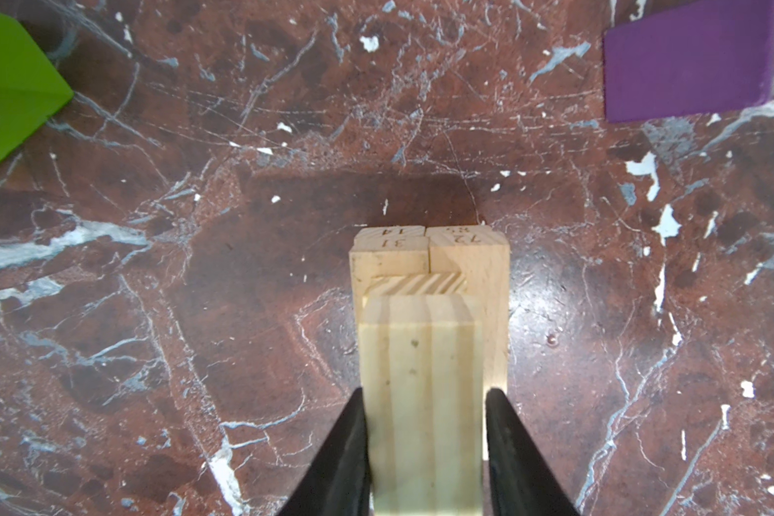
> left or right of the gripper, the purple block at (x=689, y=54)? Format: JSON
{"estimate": "right"}
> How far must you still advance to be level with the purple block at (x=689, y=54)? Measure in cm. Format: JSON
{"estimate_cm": 5}
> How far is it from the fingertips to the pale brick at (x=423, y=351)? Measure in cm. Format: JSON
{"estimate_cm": 3}
